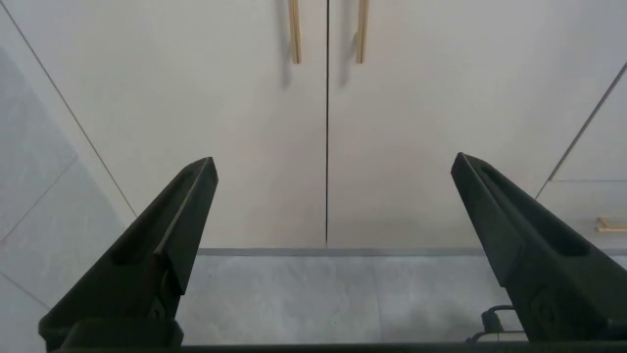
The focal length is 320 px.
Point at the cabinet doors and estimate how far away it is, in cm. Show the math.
Location: (411, 137)
Endpoints: (329, 124), (582, 124)
Span in the image = 582 - 329 = 253 px
Real span ≈ 37.8 cm
Depth = focal length · real span / span in the image = 320 · 37.8 / 253 = 47.8 cm
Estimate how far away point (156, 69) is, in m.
0.40
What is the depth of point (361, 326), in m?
0.67
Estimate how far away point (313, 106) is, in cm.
44.0
